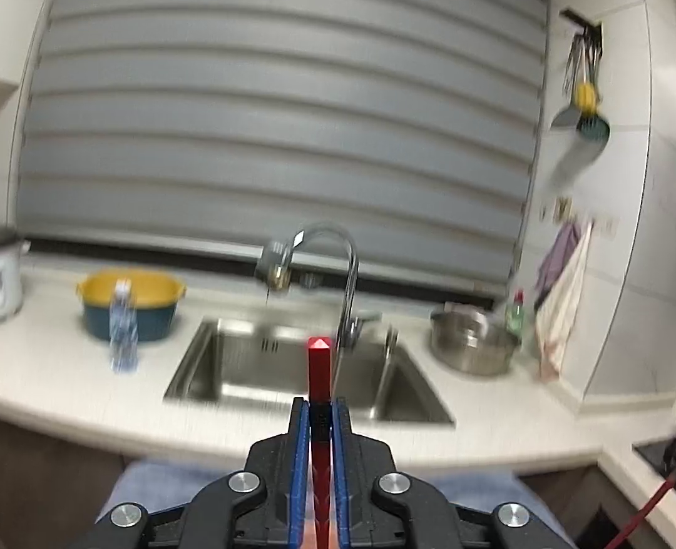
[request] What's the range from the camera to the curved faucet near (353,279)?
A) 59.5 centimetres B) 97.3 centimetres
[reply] B
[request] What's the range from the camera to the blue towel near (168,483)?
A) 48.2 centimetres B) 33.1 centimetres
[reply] A
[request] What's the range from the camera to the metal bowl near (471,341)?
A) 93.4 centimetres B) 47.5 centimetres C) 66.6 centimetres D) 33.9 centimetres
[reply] A
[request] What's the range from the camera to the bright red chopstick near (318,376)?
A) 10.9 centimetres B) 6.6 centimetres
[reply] A
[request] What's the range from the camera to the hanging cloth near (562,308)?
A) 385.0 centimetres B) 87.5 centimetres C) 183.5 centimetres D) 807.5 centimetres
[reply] B
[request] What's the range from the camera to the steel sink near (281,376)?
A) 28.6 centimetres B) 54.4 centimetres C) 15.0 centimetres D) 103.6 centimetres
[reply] D
